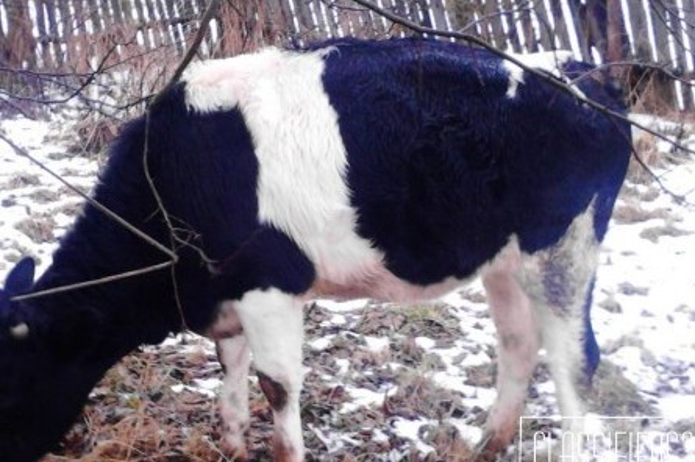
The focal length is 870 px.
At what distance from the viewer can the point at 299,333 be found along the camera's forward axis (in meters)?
3.39

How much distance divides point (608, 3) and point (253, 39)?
3820 millimetres

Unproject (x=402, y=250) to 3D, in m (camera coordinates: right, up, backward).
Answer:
(0.21, -0.08, -3.46)

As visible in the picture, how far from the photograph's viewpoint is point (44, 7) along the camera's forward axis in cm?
882

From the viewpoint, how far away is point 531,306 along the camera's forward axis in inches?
149

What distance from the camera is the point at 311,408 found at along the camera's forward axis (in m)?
4.17

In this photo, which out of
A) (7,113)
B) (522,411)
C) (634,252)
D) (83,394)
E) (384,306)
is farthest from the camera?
(7,113)

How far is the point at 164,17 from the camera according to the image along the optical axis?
9391 mm

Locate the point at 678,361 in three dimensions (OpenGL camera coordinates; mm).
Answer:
(1808, -714, -4892)

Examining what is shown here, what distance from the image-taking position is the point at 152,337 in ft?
11.3

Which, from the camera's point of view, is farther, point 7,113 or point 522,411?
point 7,113

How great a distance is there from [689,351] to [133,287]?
324 centimetres

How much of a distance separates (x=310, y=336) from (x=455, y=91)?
198 centimetres

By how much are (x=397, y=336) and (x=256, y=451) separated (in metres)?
1.44

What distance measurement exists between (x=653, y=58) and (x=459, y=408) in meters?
6.17

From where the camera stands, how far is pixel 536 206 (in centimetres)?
356

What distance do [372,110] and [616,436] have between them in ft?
6.49

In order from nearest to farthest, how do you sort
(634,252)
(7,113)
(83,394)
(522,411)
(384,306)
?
(83,394), (522,411), (384,306), (634,252), (7,113)

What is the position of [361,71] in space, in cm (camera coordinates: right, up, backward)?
(6, 64, -349)

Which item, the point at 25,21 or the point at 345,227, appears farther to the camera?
the point at 25,21

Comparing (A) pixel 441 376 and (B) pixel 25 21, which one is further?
(B) pixel 25 21

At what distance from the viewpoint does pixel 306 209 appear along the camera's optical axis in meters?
3.30

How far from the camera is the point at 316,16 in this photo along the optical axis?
347 inches
